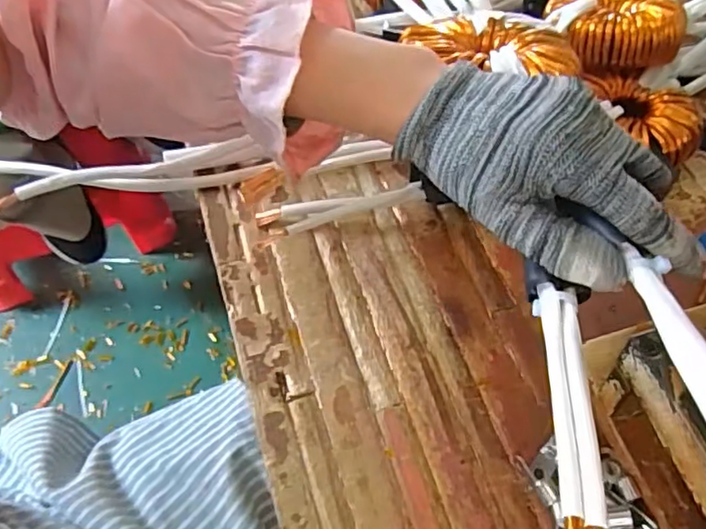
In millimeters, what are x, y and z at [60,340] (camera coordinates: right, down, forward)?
(-559, 147, 1273)

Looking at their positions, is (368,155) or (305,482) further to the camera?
(368,155)

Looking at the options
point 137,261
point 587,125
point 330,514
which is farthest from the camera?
point 137,261

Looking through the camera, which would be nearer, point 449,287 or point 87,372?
point 449,287

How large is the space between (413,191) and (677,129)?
21.0 centimetres

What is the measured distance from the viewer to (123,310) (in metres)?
1.30

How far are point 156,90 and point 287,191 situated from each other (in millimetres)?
171

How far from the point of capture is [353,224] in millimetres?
443

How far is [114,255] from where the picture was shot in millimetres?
1367

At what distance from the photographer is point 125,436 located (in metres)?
0.49

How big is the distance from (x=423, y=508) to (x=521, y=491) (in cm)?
5.5

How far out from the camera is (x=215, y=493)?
1.425 feet

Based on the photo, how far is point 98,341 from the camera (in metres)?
1.27

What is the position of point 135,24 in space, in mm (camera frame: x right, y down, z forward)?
(-94, -106, 278)

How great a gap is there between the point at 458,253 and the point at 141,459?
27.3 cm

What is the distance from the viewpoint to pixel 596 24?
0.43 m

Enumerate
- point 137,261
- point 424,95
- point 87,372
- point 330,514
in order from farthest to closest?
point 137,261 > point 87,372 > point 330,514 > point 424,95

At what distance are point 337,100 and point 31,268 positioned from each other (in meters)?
1.26

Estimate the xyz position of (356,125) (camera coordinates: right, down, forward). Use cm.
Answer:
(0.3, -6.6, 28.8)

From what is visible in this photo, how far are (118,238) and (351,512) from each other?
3.778 feet

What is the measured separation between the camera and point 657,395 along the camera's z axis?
0.891 feet

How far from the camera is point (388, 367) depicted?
376 mm

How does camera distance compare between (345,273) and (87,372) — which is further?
(87,372)
